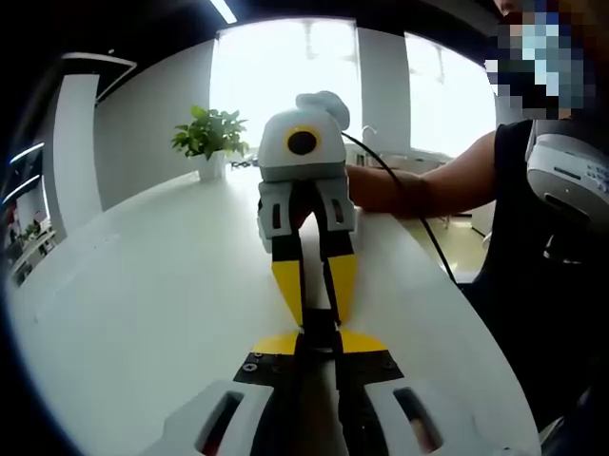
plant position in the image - x=210, y=132
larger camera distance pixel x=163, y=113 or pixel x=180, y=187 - Pixel x=163, y=113
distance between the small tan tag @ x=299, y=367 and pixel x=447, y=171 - Not in the image
